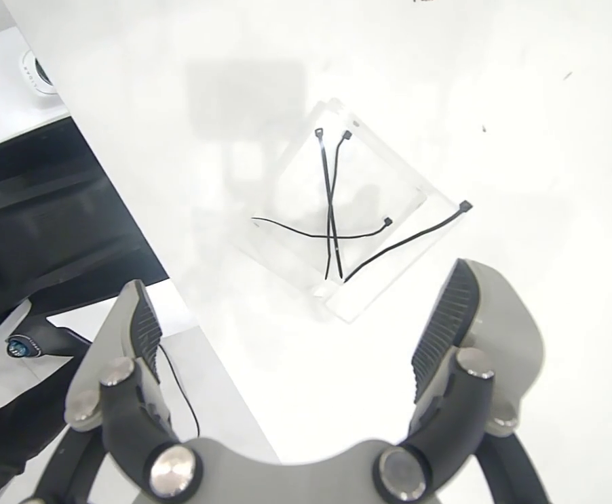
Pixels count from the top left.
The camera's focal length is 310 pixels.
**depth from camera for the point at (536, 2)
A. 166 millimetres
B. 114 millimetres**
A.

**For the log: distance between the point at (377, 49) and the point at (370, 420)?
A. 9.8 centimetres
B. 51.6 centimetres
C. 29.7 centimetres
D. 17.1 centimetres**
C.

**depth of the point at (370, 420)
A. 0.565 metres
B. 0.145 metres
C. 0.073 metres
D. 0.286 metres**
D.

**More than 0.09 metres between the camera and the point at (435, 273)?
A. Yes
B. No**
A.

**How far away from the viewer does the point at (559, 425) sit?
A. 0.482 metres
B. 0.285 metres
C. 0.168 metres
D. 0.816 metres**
B.

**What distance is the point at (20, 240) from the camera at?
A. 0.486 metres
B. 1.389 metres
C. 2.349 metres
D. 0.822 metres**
A.

